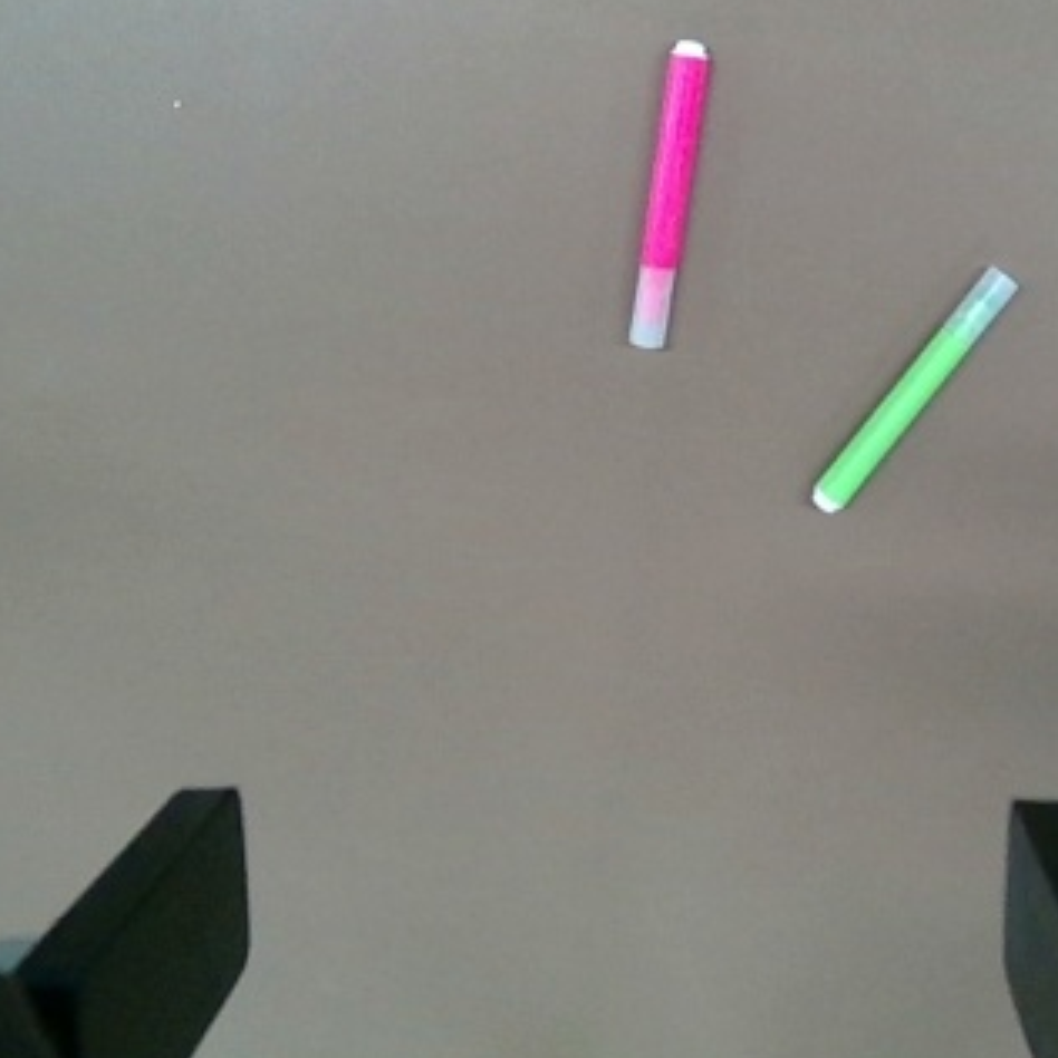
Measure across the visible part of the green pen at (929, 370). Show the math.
Real span ≈ 13.3 cm
Opposite edges: (821, 507), (1007, 274)
Apparent span = √((1007 - 821)² + (507 - 274)²) = 298 px
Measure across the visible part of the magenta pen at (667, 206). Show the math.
Real span ≈ 13.4 cm
Opposite edges: (647, 349), (692, 41)
Apparent span = √((692 - 647)² + (349 - 41)²) = 311 px
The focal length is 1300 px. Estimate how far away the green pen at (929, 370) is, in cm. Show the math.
Depth = focal length · real span / apparent span = 1300 · 13.3 / 298 = 58.0 cm
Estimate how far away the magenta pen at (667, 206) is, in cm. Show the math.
Depth = focal length · real span / apparent span = 1300 · 13.4 / 311 = 56.0 cm
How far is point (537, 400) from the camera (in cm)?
58.4
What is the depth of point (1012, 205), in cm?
56.8
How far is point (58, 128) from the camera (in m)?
0.561
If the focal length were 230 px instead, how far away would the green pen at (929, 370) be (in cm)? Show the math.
Depth = focal length · real span / apparent span = 230 · 13.3 / 298 = 10.3 cm
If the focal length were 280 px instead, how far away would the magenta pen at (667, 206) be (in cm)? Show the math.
Depth = focal length · real span / apparent span = 280 · 13.4 / 311 = 12.1 cm
